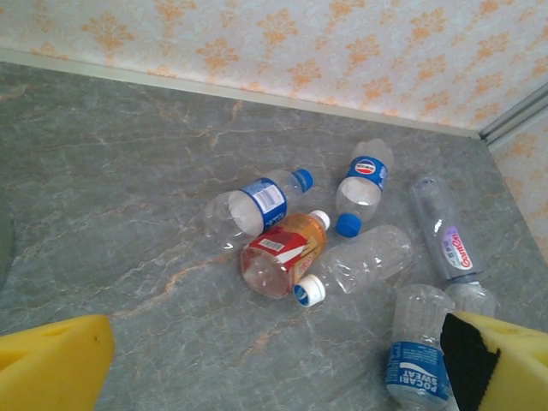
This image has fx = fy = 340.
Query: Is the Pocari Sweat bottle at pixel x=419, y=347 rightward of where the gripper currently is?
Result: yes
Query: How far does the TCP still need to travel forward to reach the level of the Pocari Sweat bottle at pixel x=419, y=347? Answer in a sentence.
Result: Moving straight along its axis, the tool tip reaches the level of the Pocari Sweat bottle at pixel x=419, y=347 after 194 millimeters.
